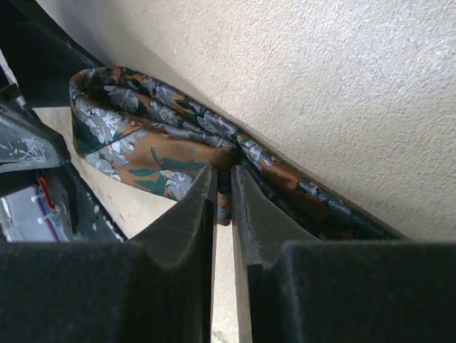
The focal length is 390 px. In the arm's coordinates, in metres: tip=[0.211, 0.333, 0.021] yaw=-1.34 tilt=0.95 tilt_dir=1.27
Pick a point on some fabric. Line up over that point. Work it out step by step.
Fabric: at (148, 134)
Where the gripper would land: (244, 163)
Error right in the picture ≈ -0.024 m
Error up in the picture ≈ 0.013 m
Picture right, in the arm's axes = (cos(yaw), sin(yaw)) = (cos(-1.34), sin(-1.34)) = (0.229, -0.973)
Picture up, in the arm's axes = (-sin(yaw), cos(yaw)) = (0.973, 0.229)
Move = error right * picture right + error up * picture up = -0.024 * (0.229, -0.973) + 0.013 * (0.973, 0.229) = (0.007, 0.026) m
Goal = tip + move = (0.211, 0.333) + (0.007, 0.026) = (0.218, 0.359) m
Length of the move = sqrt(0.007^2 + 0.026^2) = 0.027 m
Lined up to begin with (within 0.02 m)? 0.027 >= 0.02, so no
